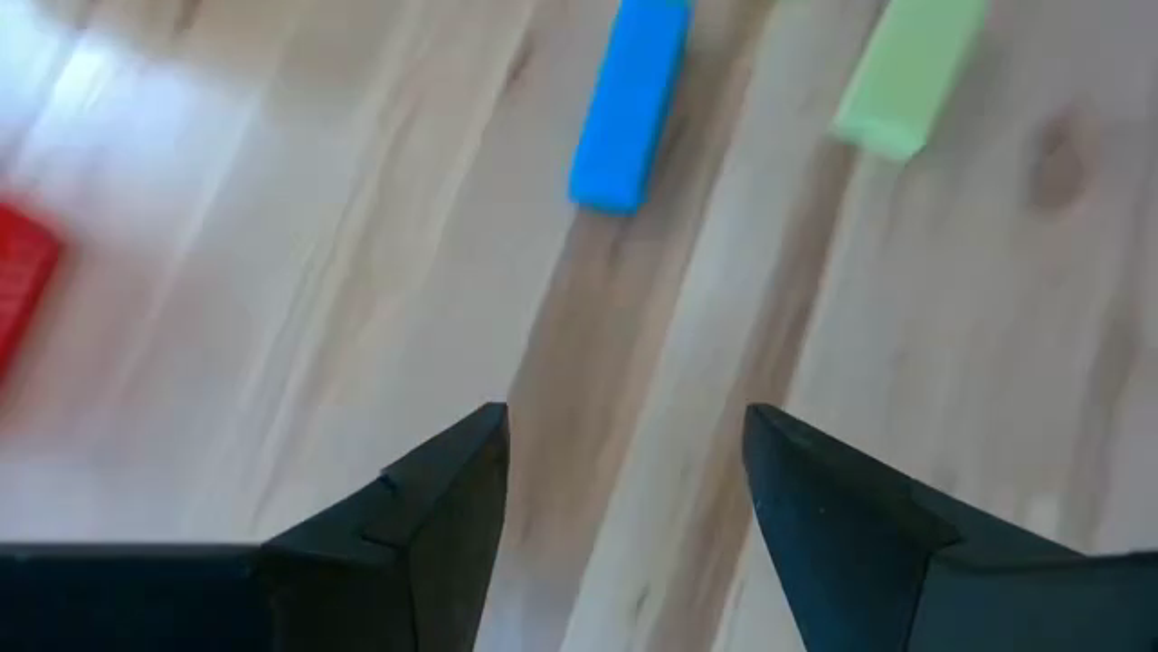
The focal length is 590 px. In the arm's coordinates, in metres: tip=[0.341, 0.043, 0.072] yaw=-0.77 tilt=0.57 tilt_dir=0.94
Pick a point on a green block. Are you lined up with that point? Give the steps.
Green block: at (923, 38)
Going straight down, the gripper lands at: (638, 446)
Gap right in the image ~ 0.100 m
Gap up in the image ~ 0.135 m
Image right, in the arm's axes = (cos(yaw), sin(yaw)) = (cos(-0.77), sin(-0.77)) = (0.718, -0.696)
Image up, in the arm's axes = (-sin(yaw), cos(yaw)) = (0.696, 0.718)
Move = gap right * image right + gap up * image up = 0.100 * (0.718, -0.696) + 0.135 * (0.696, 0.718) = (0.166, 0.027) m
Target = tip + move = (0.341, 0.043) + (0.166, 0.027) = (0.507, 0.070) m
Distance to move = sqrt(0.166**2 + 0.027**2) = 0.168 m
Lined up (within 0.02 m)? 0.168 >= 0.02, so no
